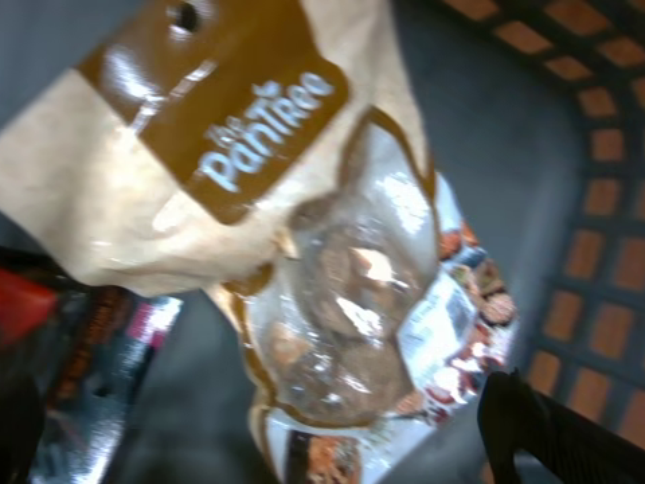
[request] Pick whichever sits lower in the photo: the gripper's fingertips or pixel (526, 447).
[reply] Pixel (526, 447) is lower in the photo.
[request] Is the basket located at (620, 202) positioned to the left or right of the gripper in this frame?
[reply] Right for the basket located at (620, 202).
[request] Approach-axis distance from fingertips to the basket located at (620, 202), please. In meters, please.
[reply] Around 0.135 m to go.
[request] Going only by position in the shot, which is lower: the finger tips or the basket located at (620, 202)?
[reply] The finger tips are lower in the shot.
